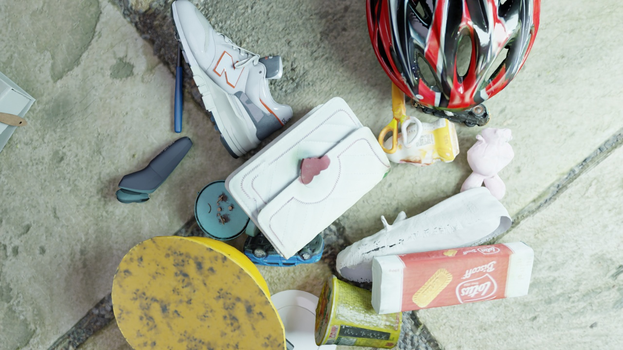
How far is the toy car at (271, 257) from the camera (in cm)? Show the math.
Edge pixels: (243, 247), (323, 251)
Physical span across the view: about 11.9 cm
Span in the image = sqrt((323 - 243)^2 + (251 - 247)^2) = 80 px
Focal length: about 450 px
Depth = focal length * physical span / span in the image = 450 * 11.9 / 80 = 66.9 cm
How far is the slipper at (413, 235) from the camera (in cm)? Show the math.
Edge pixels: (335, 265), (504, 207)
Physical span across the view: about 25.3 cm
Span in the image = sqrt((504 - 335)^2 + (265 - 207)^2) = 179 px
Depth = focal length * physical span / span in the image = 450 * 25.3 / 179 = 63.6 cm
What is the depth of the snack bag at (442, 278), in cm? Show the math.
Edge pixels: (372, 285), (532, 267)
Physical span across the view: about 21.9 cm
Span in the image = sqrt((532 - 372)^2 + (285 - 267)^2) = 161 px
Depth = focal length * physical span / span in the image = 450 * 21.9 / 161 = 61.2 cm
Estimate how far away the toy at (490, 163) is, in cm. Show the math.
Edge pixels: (509, 129), (495, 197)
Physical span across the view: about 9.9 cm
Span in the image = sqrt((509 - 495)^2 + (197 - 129)^2) = 69 px
Depth = focal length * physical span / span in the image = 450 * 9.9 / 69 = 64.6 cm
